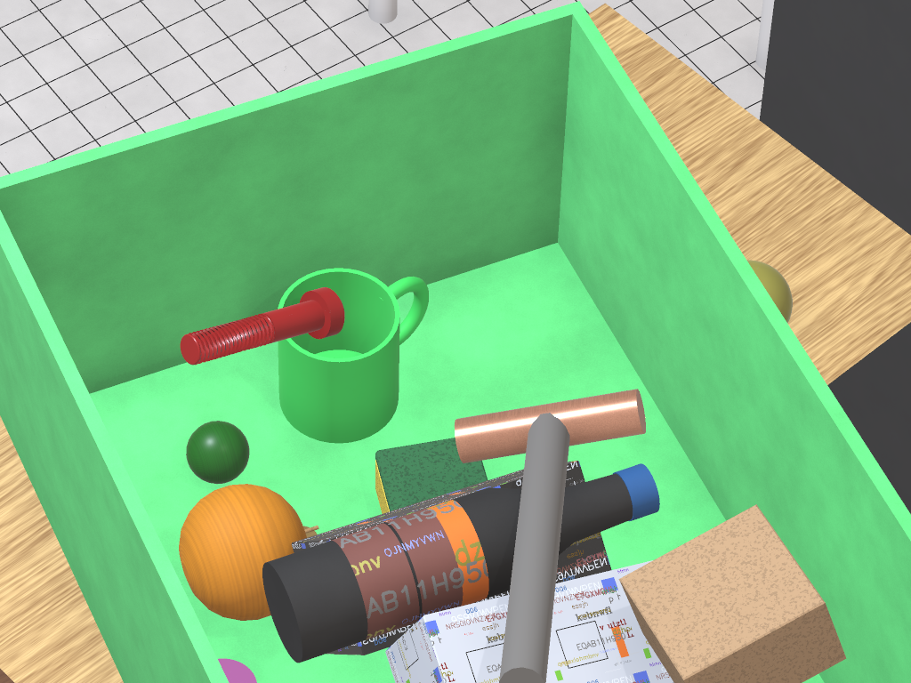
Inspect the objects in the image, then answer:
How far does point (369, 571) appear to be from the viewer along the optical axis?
2.071 metres

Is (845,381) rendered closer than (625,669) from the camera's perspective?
No

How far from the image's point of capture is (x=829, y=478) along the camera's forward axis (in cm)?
212.7

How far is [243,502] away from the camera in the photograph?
2.216 meters

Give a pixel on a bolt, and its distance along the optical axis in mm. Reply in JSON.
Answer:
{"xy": [268, 327], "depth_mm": 2273}

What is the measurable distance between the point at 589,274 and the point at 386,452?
0.695 feet

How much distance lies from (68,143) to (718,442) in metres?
1.325

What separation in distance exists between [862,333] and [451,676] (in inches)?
20.13

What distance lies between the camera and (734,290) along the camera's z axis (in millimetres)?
2179

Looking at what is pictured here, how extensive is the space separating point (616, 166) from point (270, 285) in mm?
241

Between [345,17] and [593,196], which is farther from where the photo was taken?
[345,17]

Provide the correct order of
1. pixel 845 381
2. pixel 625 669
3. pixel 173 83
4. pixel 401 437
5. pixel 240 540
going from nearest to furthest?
pixel 625 669 < pixel 240 540 < pixel 401 437 < pixel 845 381 < pixel 173 83

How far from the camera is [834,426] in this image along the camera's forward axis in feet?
6.872

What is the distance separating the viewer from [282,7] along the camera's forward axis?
141.57 inches

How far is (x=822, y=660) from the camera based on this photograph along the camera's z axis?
201.6 centimetres

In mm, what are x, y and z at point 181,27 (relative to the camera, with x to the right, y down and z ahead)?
(-266, -306, 3576)

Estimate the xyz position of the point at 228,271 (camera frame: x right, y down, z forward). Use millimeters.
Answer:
(-144, -44, 2340)

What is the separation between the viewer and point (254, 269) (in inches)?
92.51

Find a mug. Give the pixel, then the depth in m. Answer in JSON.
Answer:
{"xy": [350, 361], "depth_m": 2.288}
